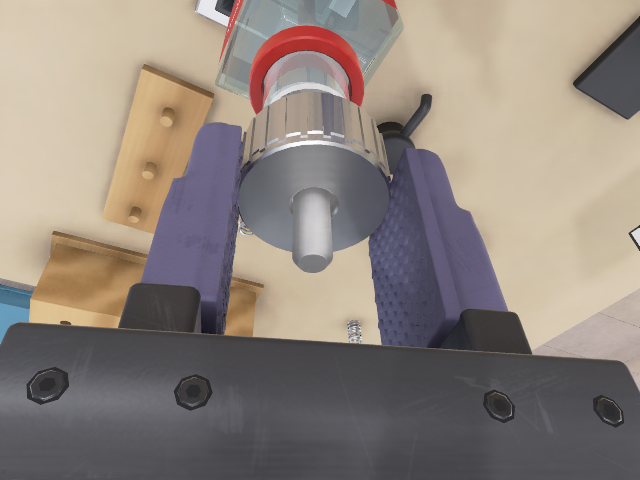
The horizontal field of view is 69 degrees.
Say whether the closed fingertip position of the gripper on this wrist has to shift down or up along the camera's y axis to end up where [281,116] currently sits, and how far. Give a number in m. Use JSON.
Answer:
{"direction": "up", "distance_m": 0.018}

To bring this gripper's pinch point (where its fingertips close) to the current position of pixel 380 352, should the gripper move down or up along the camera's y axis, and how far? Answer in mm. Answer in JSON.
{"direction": "down", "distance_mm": 31}

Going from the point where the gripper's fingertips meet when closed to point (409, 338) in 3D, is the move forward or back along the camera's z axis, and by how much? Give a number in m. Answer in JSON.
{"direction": "back", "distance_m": 0.028}

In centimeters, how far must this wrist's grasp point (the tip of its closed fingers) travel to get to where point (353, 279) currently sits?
37.9

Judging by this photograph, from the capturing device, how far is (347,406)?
0.207 feet

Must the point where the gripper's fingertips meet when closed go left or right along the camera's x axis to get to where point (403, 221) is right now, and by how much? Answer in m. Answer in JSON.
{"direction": "right", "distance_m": 0.022}

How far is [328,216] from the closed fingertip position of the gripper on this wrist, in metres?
0.01

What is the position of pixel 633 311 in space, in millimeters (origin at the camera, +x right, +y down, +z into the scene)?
(1341, 306, 1978)

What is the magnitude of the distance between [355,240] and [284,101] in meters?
0.04

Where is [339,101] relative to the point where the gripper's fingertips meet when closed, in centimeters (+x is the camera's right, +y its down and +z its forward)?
(0.7, -2.3, -0.6)

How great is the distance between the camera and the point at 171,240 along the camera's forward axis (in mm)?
85

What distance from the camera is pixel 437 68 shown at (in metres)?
0.32

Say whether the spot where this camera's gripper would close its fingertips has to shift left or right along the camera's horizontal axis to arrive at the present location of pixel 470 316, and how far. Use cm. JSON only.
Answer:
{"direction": "right", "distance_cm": 2.9}

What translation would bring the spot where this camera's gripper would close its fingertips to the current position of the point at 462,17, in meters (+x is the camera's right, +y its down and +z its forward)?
(0.094, -0.130, 0.167)

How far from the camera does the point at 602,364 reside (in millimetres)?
75

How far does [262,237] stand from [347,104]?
0.04 metres

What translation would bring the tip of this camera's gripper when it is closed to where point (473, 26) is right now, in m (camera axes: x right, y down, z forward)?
(0.102, -0.126, 0.172)

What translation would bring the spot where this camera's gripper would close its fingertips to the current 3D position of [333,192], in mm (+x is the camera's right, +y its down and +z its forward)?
(6, 1, -8)

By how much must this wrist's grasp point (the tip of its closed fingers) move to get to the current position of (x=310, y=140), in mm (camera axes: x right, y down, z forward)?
(0, -10, -20)

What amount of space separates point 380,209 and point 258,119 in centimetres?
4.2
